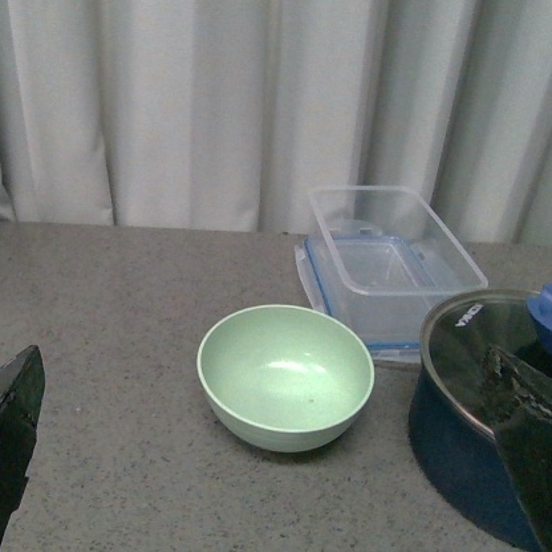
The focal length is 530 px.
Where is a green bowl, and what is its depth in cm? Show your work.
Location: (285, 374)
Edges: (227, 317), (343, 433)
Size in pixels = √((343 - 227)² + (433 - 317)²) = 164 px
Real size ≈ 13.0 cm
Distance = focal length × real size / size in pixels = 530 × 13.0 / 164 = 42.0 cm
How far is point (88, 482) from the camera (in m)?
0.375
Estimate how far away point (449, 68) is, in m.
0.567
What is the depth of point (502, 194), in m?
0.641
